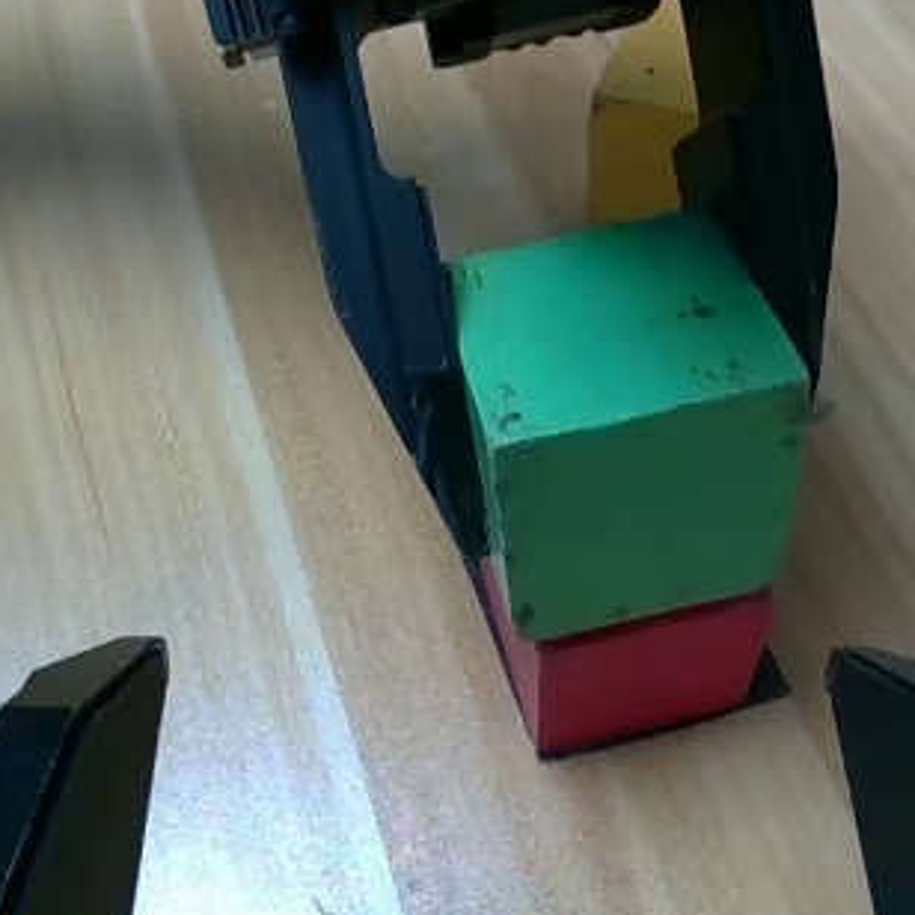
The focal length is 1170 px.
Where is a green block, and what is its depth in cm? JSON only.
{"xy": [637, 375], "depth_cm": 14.5}
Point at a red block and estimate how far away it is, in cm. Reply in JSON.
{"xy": [669, 669], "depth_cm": 19.5}
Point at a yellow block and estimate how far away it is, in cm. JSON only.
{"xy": [643, 108], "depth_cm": 24.6}
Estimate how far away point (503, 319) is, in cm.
15.6
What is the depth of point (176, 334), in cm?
27.6
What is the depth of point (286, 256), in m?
0.286
